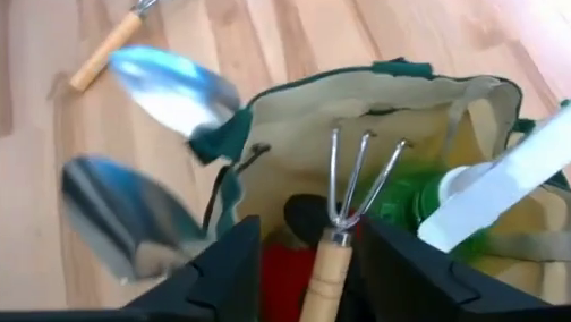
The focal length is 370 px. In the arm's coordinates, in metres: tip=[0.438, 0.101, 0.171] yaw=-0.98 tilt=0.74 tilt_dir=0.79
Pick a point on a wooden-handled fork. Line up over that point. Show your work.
Wooden-handled fork: at (340, 214)
Where the gripper would land: (331, 262)
Offset right in the image: about 0.006 m
Offset up in the image: about 0.021 m
Image right, in the arm's axes = (cos(yaw), sin(yaw)) = (cos(-0.98), sin(-0.98)) = (0.557, -0.830)
Image up, in the arm's axes = (-sin(yaw), cos(yaw)) = (0.830, 0.557)
Move = offset right * image right + offset up * image up = 0.006 * (0.557, -0.830) + 0.021 * (0.830, 0.557) = (0.021, 0.007) m
New position = tip + move = (0.438, 0.101) + (0.021, 0.007) = (0.459, 0.108) m
Distance to move = sqrt(0.021^2 + 0.007^2) = 0.022 m
Lined up before moving (within 0.02 m)? 0.022 >= 0.02, so no
